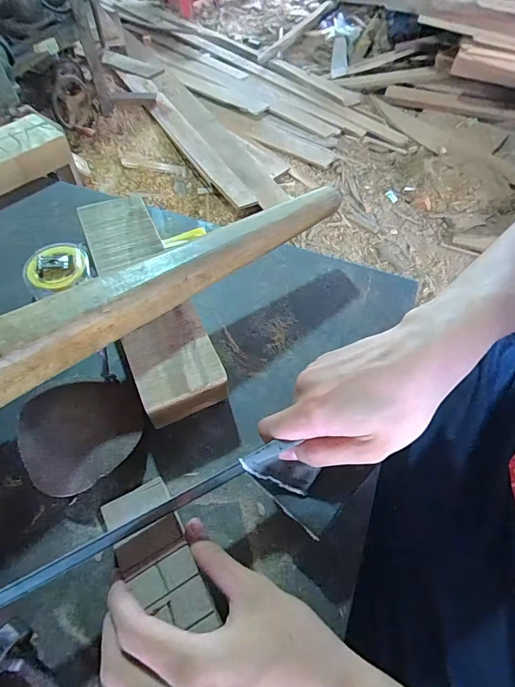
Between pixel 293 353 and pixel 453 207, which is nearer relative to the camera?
pixel 293 353

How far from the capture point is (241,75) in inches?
86.43

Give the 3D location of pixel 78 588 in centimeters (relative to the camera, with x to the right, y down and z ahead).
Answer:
(-11.6, 15.9, 25.8)

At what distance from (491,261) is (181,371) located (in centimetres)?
24.4

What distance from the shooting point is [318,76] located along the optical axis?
7.153 ft

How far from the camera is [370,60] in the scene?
7.113 feet

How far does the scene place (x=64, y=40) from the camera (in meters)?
1.646

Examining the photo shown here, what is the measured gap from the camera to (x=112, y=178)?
1658 millimetres

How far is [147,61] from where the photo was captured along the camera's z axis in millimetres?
2063

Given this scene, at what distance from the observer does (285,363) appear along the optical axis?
0.360 meters

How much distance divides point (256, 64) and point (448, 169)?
1.294m

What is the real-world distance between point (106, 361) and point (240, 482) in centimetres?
15.6

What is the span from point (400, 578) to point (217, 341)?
0.783ft

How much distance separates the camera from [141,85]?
2028mm

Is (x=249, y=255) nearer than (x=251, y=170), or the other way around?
(x=249, y=255)

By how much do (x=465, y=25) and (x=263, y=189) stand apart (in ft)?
3.564

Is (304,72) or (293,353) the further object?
(304,72)

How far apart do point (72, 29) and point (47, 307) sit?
201.6 cm

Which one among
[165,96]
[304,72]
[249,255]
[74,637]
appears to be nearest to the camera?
[74,637]

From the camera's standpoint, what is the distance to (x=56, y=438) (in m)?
0.303

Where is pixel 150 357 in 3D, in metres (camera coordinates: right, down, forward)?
(-0.085, 0.011, 0.314)

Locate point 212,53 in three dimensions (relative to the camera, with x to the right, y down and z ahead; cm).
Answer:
(-26.4, -170.3, 233.5)

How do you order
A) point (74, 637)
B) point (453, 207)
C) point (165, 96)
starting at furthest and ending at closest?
point (165, 96) > point (453, 207) > point (74, 637)
